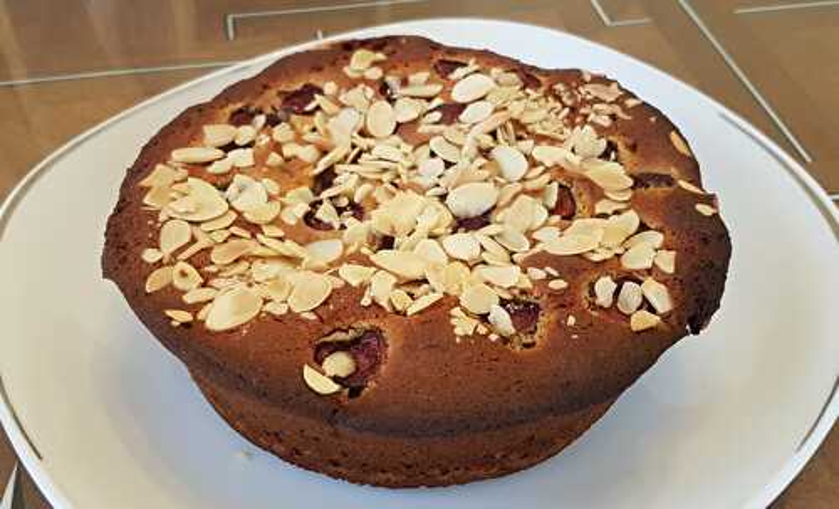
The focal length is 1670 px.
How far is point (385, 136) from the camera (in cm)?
63.1
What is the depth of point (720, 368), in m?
0.608
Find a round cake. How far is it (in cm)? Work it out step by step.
Pixel: (415, 254)
Opposite edges: (103, 259), (727, 254)
Size in pixels = √((727 - 103)² + (259 - 254)²) = 624 px
Real size ≈ 21.4 cm
Distance from the camera = focal length · real size / size in pixels = 1670 · 21.4 / 624 = 57.3 cm
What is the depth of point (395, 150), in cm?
62.1
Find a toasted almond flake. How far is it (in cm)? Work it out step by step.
Pixel: (400, 262)
Opposite edges: (371, 256), (423, 269)
Size in pixels = √((423 - 371)² + (269 - 256)²) = 54 px
Real size ≈ 1.8 cm
Distance from the camera = focal length · real size / size in pixels = 1670 · 1.8 / 54 = 55.7 cm
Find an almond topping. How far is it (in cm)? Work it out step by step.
Pixel: (234, 308)
Opposite edges: (205, 323), (259, 296)
Size in pixels = √((259 - 205)² + (323 - 296)²) = 60 px
Real size ≈ 2.0 cm
Distance from the camera = focal length · real size / size in pixels = 1670 · 2.0 / 60 = 55.7 cm
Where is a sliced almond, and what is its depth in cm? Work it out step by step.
Pixel: (571, 244)
Opposite edges: (546, 247), (598, 241)
Size in pixels = √((598 - 546)² + (247 - 241)²) = 52 px
Real size ≈ 1.8 cm
Distance from the camera = focal length · real size / size in pixels = 1670 · 1.8 / 52 = 57.8 cm
